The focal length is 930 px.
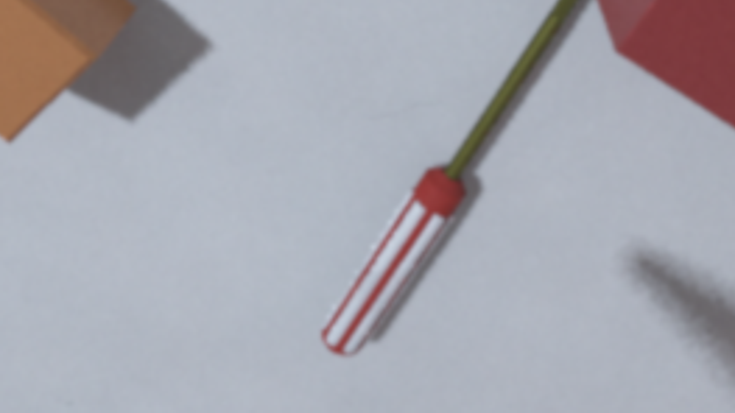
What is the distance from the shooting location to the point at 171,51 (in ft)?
0.825

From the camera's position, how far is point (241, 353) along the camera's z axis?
0.303 metres

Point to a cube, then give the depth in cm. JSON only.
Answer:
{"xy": [6, 20], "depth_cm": 21.5}

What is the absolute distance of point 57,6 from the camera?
0.219 m

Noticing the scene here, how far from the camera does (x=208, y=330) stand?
0.299 m

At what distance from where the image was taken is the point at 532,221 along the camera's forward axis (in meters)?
0.269

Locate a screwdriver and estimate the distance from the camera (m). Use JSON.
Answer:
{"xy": [428, 207], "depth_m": 0.254}
